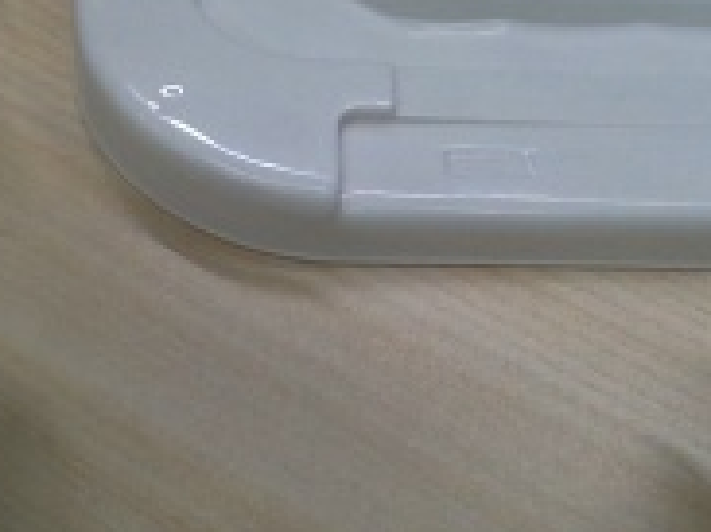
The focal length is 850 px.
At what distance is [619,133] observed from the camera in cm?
11.5

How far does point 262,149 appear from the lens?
106mm

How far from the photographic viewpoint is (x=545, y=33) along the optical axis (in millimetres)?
129

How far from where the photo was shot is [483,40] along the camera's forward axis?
127 mm

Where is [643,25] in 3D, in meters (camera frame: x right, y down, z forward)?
(0.042, -0.035, 0.131)

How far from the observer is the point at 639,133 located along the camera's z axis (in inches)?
4.55

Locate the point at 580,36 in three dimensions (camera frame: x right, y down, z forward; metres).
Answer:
(0.032, -0.033, 0.129)

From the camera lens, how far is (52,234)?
112 mm

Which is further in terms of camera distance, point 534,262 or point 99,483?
point 534,262

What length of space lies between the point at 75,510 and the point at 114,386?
16 millimetres

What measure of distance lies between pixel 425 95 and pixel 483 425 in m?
0.044

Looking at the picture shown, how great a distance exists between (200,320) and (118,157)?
0.026 meters

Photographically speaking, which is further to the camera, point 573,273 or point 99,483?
point 573,273

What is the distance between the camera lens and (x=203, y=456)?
0.099 meters

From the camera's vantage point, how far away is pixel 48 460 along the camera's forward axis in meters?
0.097

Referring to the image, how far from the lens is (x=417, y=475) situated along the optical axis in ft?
0.329

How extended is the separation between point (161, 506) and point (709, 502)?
0.210 ft

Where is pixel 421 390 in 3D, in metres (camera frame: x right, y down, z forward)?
(0.008, 0.016, 0.106)

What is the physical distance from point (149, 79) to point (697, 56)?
0.079m

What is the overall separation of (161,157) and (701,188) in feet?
0.226
